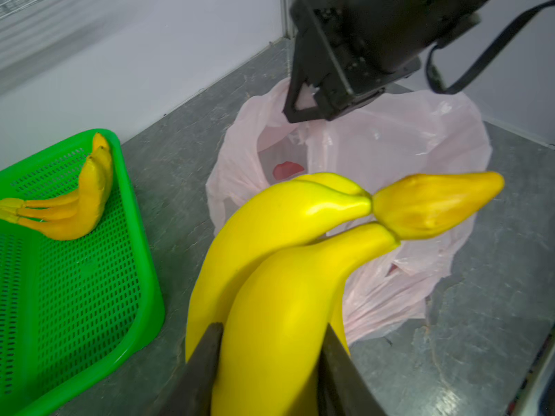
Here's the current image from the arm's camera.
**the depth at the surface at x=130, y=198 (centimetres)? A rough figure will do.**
30 centimetres.

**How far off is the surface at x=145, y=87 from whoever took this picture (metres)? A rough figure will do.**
0.51 metres.

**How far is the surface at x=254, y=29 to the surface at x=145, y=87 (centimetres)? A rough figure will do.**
32 centimetres.

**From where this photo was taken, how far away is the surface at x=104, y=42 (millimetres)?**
424 millimetres.

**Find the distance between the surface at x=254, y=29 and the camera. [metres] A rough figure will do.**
0.62 metres.

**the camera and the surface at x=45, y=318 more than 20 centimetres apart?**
Yes.

